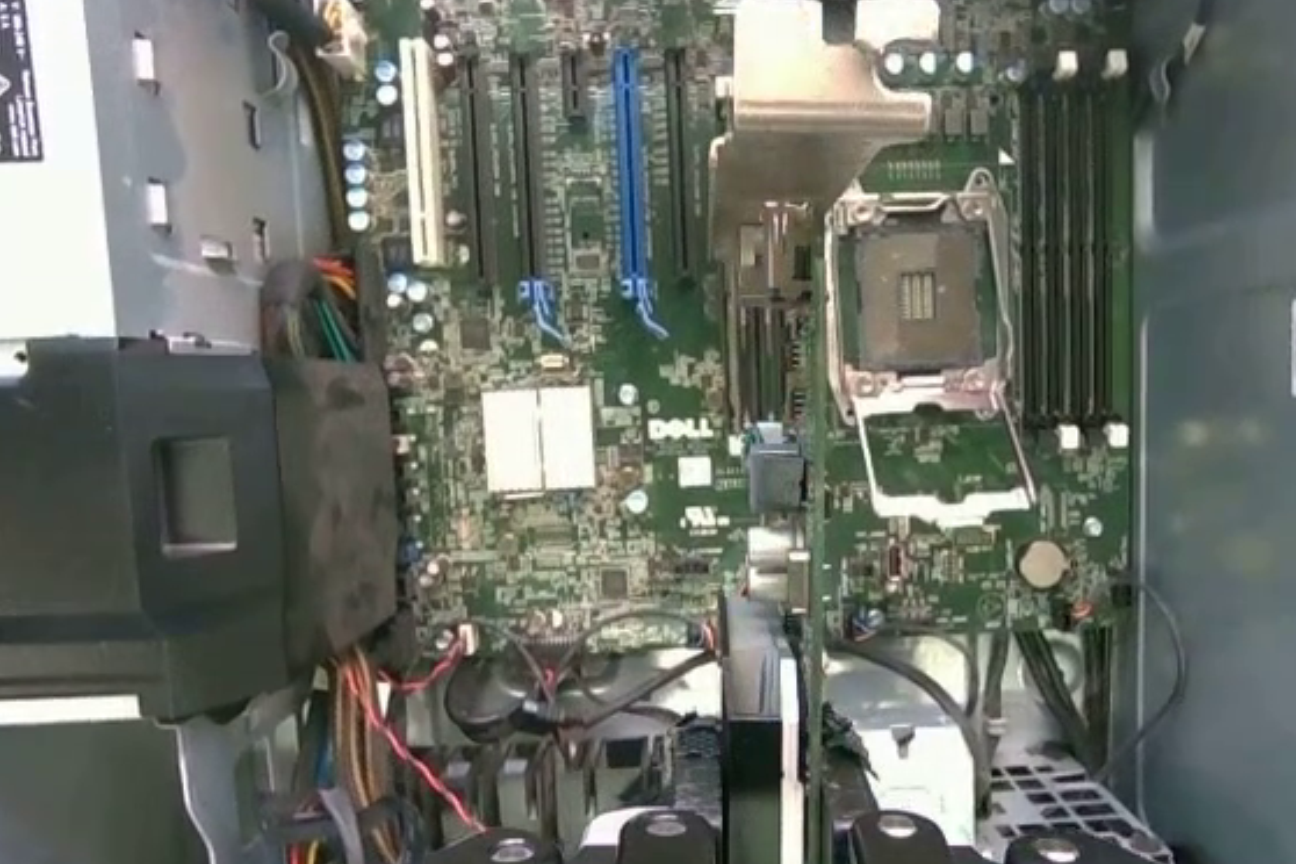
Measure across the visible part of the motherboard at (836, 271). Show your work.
Actual size ≈ 30.6 cm
Edges: (378, 273), (1126, 270)
Apparent size = √((1126 − 378)² + (273 − 270)²) = 748 px
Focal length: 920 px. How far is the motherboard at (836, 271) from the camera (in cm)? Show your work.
Distance from the camera = focal length × actual size ÷ apparent size = 920 × 30.6 ÷ 748 = 37.6 cm
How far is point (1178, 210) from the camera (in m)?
0.349
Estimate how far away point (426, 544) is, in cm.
38.1
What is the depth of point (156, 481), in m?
0.238
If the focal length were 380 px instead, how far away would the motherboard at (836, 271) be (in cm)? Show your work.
Distance from the camera = focal length × actual size ÷ apparent size = 380 × 30.6 ÷ 748 = 15.5 cm
